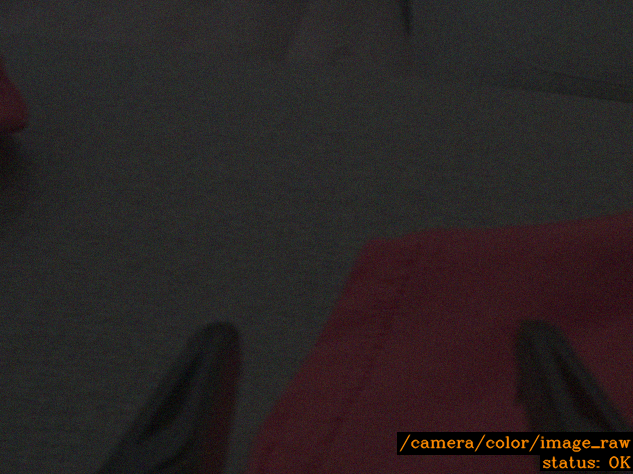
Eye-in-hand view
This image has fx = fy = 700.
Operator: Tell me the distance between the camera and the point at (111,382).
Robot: 18.6 cm
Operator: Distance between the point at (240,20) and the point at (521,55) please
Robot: 123.4 cm
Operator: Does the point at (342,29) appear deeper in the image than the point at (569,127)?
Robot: yes
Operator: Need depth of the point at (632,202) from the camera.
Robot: 28.1 cm
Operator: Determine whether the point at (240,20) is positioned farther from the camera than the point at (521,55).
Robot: yes
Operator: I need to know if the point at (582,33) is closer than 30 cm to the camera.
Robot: no
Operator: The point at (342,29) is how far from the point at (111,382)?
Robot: 169.1 cm
